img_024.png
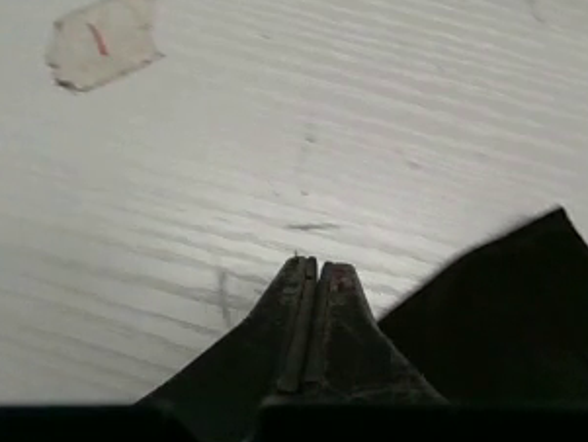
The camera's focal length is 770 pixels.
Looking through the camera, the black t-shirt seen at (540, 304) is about 183 millimetres away.
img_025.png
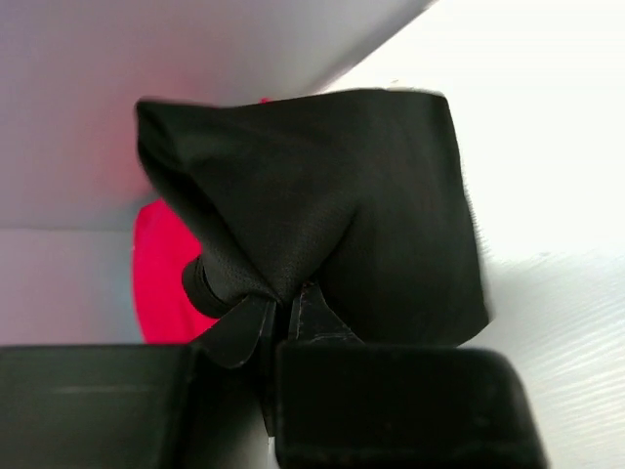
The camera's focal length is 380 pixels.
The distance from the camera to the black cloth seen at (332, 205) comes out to 151 millimetres.
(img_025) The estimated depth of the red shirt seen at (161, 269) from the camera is 326 millimetres.
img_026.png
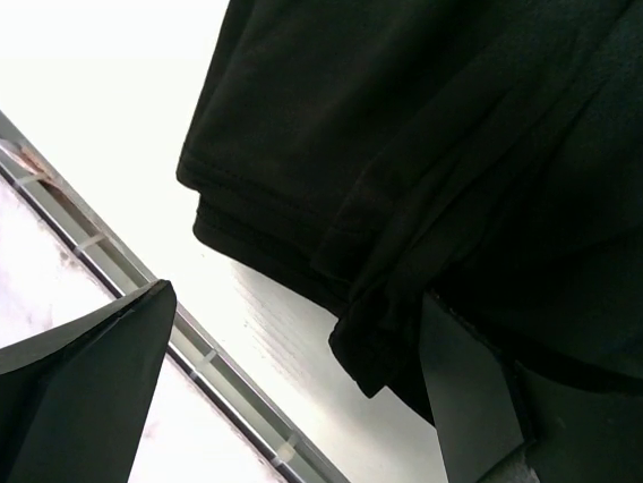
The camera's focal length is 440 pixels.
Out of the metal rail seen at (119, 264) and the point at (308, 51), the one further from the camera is the metal rail seen at (119, 264).
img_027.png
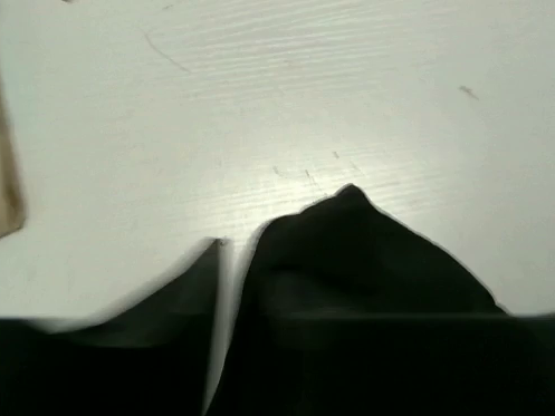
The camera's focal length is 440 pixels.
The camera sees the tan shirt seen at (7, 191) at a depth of 260 millimetres.
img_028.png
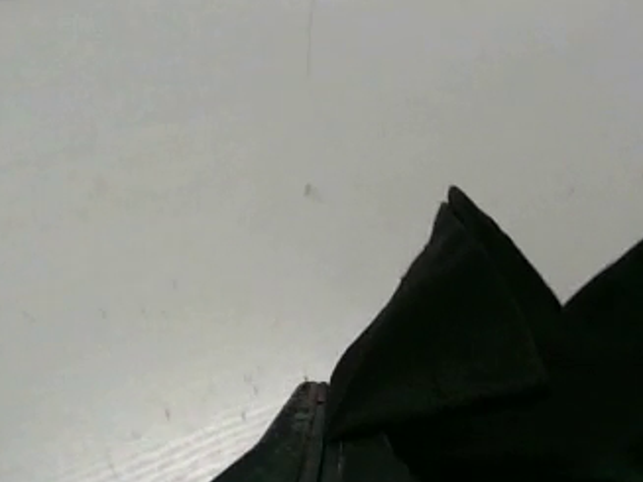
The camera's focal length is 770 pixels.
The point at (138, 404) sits 363 millimetres from the camera.
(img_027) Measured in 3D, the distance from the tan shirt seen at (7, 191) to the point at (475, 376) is 289 millimetres.
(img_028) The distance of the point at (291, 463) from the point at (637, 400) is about 263 millimetres.
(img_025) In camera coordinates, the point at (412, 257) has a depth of 188 millimetres.
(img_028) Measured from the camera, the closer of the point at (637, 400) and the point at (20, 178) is the point at (637, 400).
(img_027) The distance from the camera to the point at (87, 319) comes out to 79 millimetres.
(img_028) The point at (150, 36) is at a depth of 450 millimetres.
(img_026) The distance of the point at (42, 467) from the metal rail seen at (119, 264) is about 174 millimetres.
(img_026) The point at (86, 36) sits 188 millimetres from the camera.
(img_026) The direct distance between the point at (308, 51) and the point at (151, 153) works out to 98 millimetres.
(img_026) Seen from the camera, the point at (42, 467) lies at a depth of 76 millimetres.
